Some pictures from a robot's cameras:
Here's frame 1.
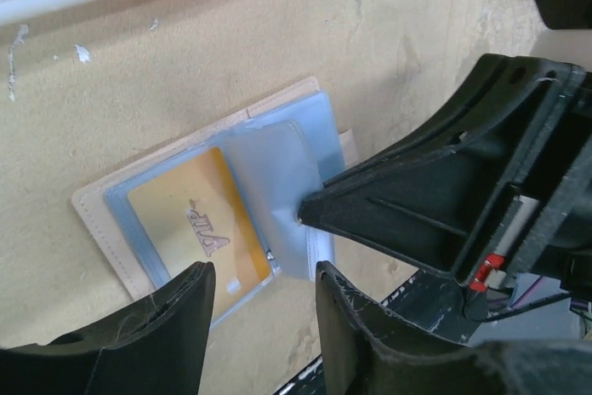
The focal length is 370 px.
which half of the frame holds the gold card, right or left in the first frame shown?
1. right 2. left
2.
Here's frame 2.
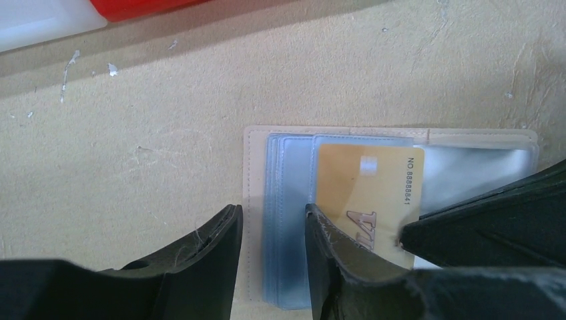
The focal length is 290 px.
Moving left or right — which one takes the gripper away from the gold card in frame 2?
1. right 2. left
2.
